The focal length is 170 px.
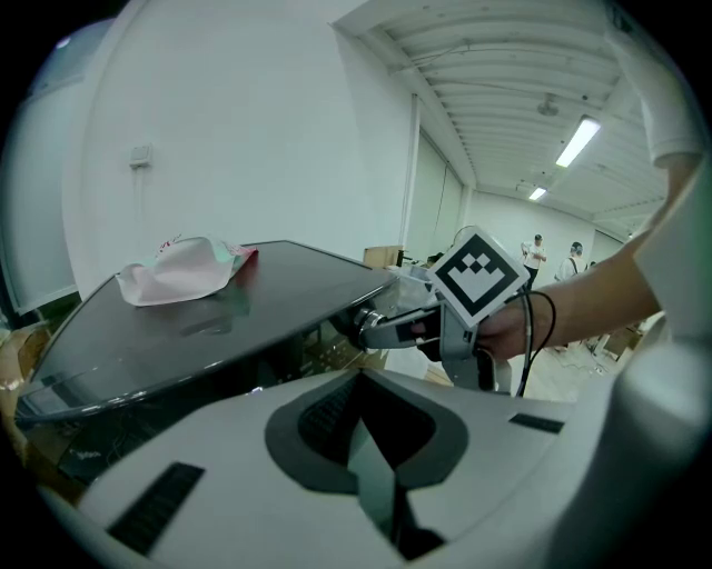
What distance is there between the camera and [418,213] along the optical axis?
224.6 cm

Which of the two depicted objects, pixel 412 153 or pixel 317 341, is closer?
pixel 317 341

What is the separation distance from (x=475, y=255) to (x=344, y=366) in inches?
8.00

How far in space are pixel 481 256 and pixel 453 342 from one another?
7.7cm

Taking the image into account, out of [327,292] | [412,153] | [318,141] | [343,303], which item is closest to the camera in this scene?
[343,303]

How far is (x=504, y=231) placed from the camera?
3325 mm

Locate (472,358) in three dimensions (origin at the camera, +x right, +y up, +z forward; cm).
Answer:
(11.1, -6.9, 13.1)

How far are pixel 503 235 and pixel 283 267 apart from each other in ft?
16.929

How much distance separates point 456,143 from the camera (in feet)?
6.567

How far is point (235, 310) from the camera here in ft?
0.541

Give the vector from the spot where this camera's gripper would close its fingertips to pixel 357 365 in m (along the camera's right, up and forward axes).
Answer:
(-0.002, -0.072, 0.137)

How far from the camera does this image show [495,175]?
2.785 m

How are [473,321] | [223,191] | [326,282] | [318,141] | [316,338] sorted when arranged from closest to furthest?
[473,321] → [316,338] → [326,282] → [223,191] → [318,141]

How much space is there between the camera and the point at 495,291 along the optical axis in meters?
0.106

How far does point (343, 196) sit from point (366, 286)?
39.16 inches

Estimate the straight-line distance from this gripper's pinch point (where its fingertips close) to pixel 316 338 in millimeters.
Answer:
75

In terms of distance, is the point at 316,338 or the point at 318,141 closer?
the point at 316,338

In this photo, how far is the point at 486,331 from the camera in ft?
0.412

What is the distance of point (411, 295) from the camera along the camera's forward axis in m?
1.411

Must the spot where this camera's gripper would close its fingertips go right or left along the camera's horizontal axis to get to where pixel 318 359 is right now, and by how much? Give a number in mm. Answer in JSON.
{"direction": "left", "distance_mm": 47}

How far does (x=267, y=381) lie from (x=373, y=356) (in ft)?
0.634

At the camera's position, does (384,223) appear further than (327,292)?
Yes

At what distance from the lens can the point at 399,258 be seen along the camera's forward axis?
5.550 ft

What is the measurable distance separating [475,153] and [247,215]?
396.0 centimetres

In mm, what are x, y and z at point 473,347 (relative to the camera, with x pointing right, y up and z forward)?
(102, -53, 121)

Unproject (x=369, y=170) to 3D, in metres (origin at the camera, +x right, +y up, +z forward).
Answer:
(0.121, 0.875, 1.122)

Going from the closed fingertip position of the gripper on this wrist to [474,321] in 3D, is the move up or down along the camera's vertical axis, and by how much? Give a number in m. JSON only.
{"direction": "up", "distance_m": 0.024}
